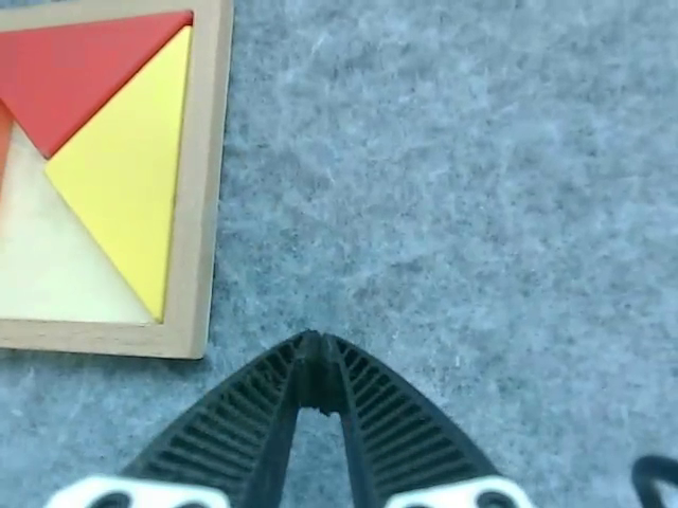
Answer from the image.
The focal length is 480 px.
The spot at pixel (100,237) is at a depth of 14.6 cm.
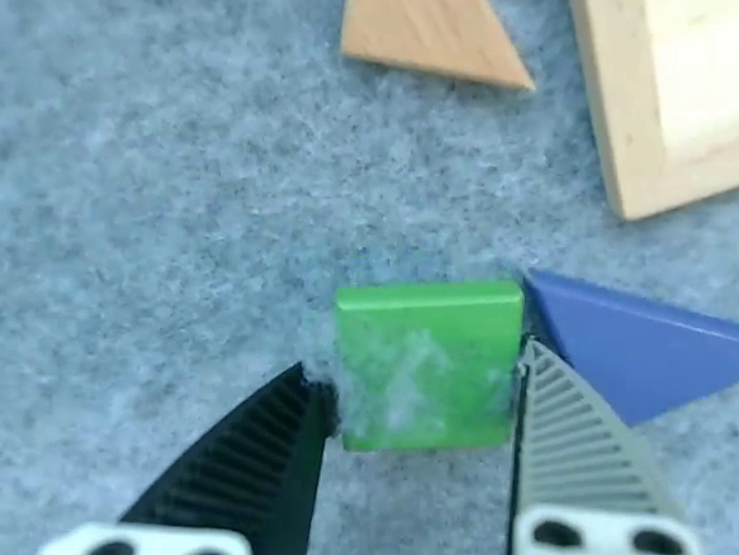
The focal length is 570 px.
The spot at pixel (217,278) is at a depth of 12.3 cm.
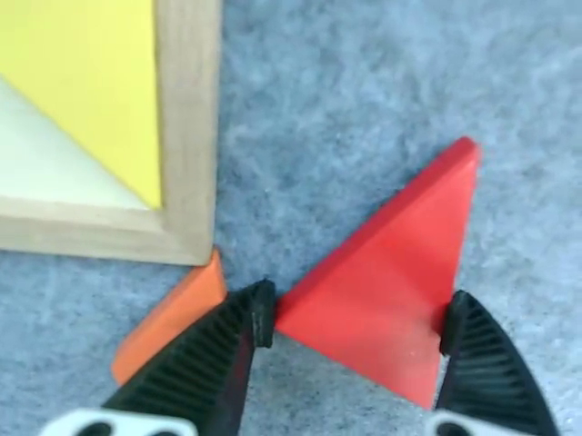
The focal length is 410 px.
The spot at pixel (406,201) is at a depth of 9.1 cm.
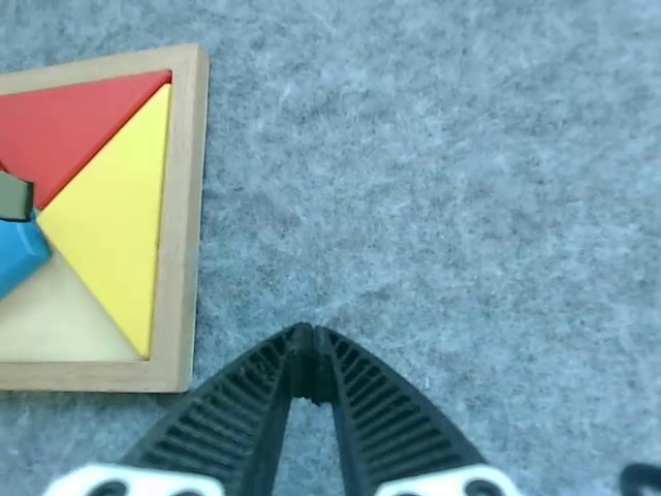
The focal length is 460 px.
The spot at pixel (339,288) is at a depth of 14.5 cm.
